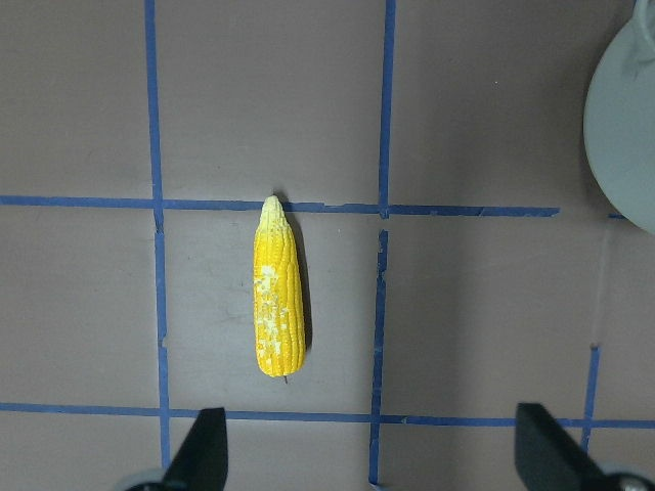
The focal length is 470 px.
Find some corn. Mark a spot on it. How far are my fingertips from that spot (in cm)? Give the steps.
Where the fingertips would meet: at (367, 417), depth: about 16.0 cm
Corn: at (276, 273), depth: about 47.0 cm
Forward = object depth - fingertip depth = 47.0 - 16.0 = 31.0 cm
Right of the fingertips: about -6.5 cm
Down from the fingertips: about -3.1 cm
Distance = sqrt(forward^2 + right^2 + down^2) = sqrt(31.0^2 + (-6.5)^2 + (-3.1)^2) = 31.8 cm
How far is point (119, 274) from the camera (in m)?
0.514
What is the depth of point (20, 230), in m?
0.507
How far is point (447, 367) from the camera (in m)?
0.527
